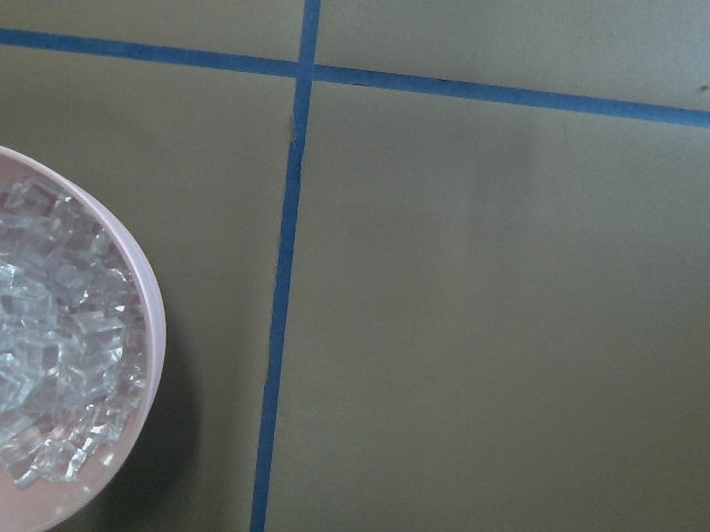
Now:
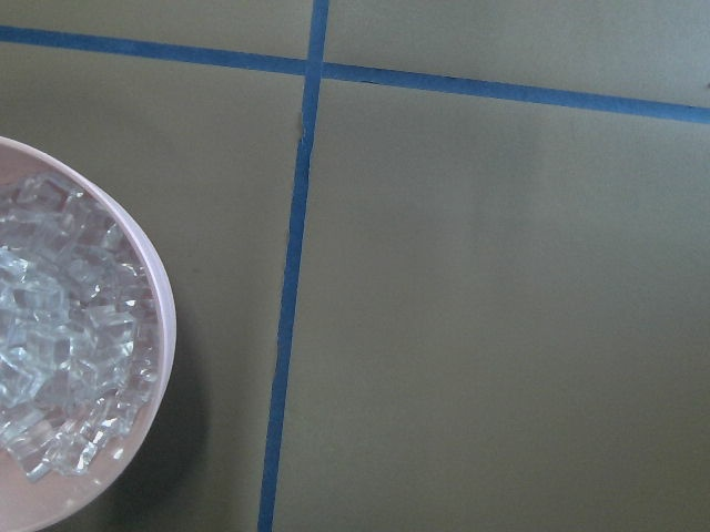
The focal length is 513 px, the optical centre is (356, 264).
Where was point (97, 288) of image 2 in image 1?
[85, 294]
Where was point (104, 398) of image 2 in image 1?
[94, 404]
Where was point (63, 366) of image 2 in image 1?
[52, 372]
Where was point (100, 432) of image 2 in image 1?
[89, 439]
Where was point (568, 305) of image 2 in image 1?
[561, 308]
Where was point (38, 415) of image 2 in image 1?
[27, 421]
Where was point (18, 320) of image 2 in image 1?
[5, 326]
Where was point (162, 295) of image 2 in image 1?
[150, 301]
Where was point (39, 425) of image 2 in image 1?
[28, 431]
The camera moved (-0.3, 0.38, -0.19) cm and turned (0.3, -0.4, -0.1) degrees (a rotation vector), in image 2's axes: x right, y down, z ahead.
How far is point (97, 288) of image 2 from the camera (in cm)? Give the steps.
Same point in image 1: (85, 294)
Lens distortion: small
Without the rotation = (85, 294) rotated by (-0.3, 0.4, 0.1) degrees = (89, 296)
Disparity in x = 89 − 97 = -8 px, too small to triangulate
Estimated depth ≈ 28.2 cm
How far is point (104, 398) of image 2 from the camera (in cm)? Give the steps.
Same point in image 1: (94, 404)
Lens distortion: small
Without the rotation = (94, 404) rotated by (-0.3, 0.4, 0.1) degrees = (98, 406)
Disparity in y = 406 − 398 = 8 px, too small to triangulate
Estimated depth ≈ 29.2 cm
